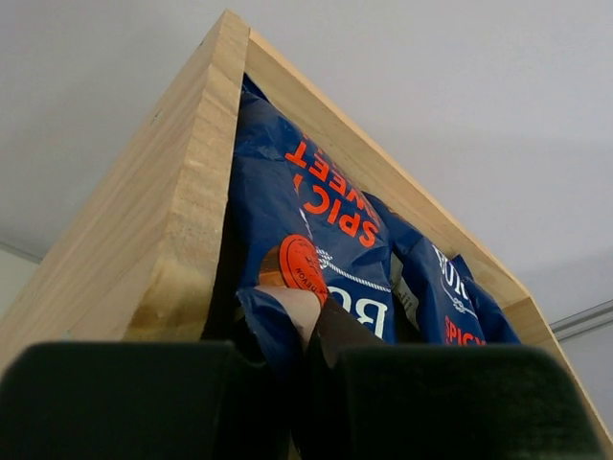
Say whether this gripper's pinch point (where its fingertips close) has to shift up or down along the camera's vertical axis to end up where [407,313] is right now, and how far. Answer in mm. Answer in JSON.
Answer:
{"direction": "down", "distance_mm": 23}

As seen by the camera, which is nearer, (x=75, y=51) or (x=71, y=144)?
(x=75, y=51)

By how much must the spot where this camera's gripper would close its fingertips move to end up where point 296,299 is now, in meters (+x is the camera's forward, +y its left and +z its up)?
(-0.058, 0.001, 0.003)

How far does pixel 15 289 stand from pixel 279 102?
480mm

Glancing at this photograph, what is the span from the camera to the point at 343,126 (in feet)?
0.76

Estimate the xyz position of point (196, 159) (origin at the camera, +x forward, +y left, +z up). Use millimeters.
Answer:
(102, 30, 20)

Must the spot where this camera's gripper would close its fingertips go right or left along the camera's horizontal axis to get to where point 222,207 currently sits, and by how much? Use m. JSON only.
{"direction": "left", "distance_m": 0.020}

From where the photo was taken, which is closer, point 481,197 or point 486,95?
point 486,95

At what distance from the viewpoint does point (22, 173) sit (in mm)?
430

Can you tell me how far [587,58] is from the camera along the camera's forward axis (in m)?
0.36

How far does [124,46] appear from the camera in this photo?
33.5 centimetres

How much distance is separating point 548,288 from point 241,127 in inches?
27.28

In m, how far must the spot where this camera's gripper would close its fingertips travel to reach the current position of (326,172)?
0.05

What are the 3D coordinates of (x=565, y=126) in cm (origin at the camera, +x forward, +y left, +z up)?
(41.9, -29.2, 12.1)

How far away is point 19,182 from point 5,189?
24mm

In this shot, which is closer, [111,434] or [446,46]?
[111,434]

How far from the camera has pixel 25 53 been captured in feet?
1.10

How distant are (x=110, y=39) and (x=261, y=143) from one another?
0.28 metres

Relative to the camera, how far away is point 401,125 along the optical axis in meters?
0.41

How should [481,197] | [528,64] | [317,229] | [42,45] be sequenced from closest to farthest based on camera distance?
1. [317,229]
2. [42,45]
3. [528,64]
4. [481,197]

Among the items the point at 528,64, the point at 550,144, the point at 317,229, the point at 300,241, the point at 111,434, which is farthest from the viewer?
the point at 550,144

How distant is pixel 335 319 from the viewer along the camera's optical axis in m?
0.09

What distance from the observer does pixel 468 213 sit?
1.671ft

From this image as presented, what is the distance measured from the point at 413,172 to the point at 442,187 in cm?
4.9

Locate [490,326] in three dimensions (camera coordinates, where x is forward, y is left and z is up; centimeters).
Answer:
(28.2, -13.9, -7.1)

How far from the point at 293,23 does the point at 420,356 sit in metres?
0.36

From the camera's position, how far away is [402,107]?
0.39 m
